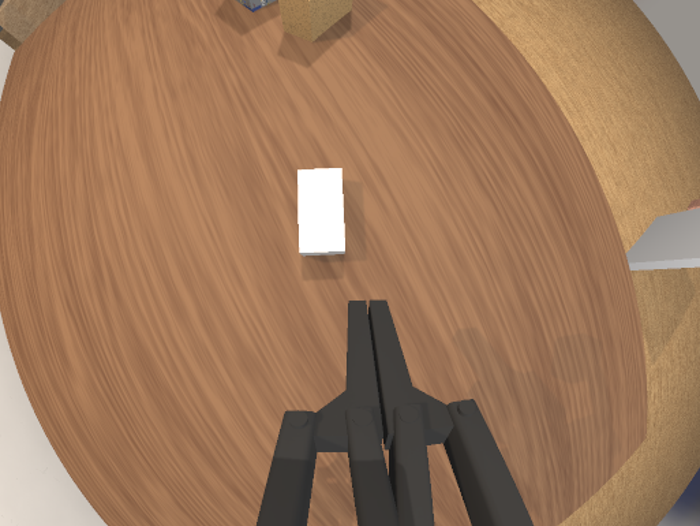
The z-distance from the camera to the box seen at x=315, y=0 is 183 mm.
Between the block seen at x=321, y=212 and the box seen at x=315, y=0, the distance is 196 mm.
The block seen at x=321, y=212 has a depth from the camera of 199 mm.
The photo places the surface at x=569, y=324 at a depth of 231 mm.
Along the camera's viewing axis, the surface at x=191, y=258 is 216 mm out.
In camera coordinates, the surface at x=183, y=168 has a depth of 220 mm.
